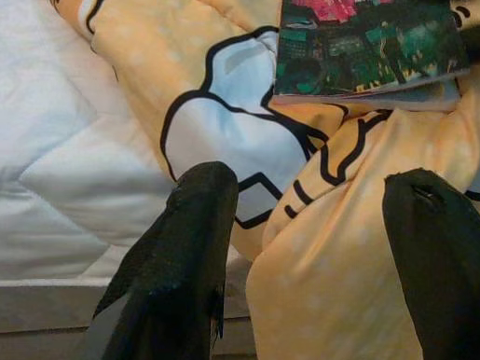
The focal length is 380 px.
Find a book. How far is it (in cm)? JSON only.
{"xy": [360, 42], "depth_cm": 29.9}
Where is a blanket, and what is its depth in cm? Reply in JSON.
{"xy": [177, 7], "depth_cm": 28.8}
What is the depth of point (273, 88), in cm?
27.8
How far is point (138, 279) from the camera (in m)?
0.060
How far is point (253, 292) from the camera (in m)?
0.278
